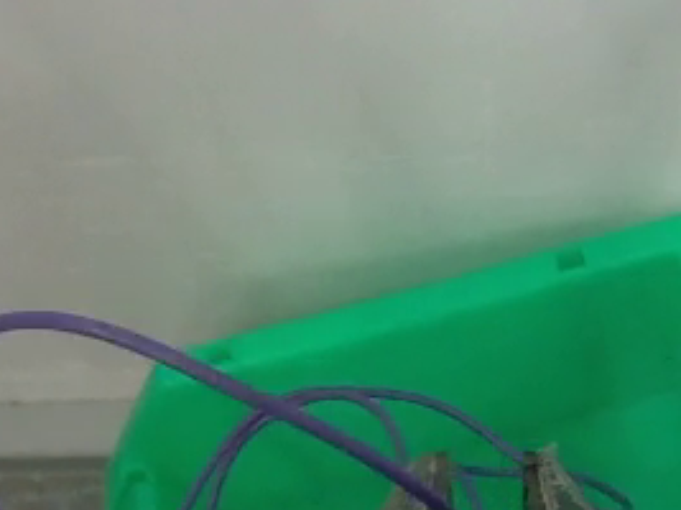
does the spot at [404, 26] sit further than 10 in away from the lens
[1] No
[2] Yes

1

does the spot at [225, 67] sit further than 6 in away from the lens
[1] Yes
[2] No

1

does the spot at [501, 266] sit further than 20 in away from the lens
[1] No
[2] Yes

1

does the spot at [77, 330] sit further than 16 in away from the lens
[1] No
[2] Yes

1

